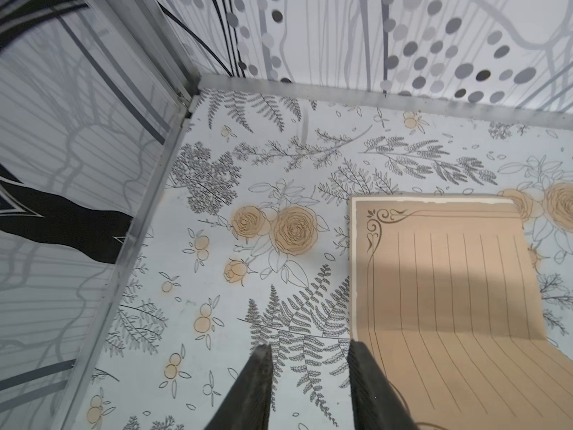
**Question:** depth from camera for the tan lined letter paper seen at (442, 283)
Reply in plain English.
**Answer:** From where the picture was taken, the tan lined letter paper seen at (442, 283) is about 17.8 cm away.

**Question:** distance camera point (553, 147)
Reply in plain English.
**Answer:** The depth of point (553, 147) is 19.7 cm.

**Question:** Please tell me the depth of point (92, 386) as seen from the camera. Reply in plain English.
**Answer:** Point (92, 386) sits 21.3 cm from the camera.

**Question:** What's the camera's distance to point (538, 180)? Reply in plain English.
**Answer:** In camera coordinates, point (538, 180) has a depth of 18.9 cm.

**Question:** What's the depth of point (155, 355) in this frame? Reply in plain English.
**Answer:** Point (155, 355) has a depth from the camera of 20.7 cm.

